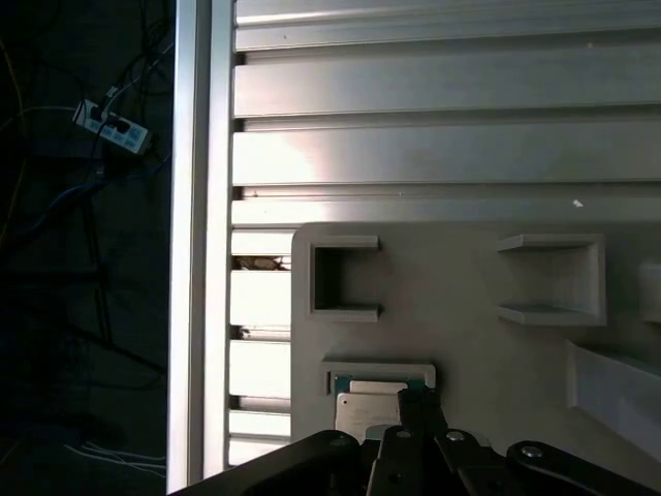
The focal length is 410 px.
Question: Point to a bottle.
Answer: no bottle in view

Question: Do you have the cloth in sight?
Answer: nope

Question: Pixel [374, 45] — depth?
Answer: 22.7cm

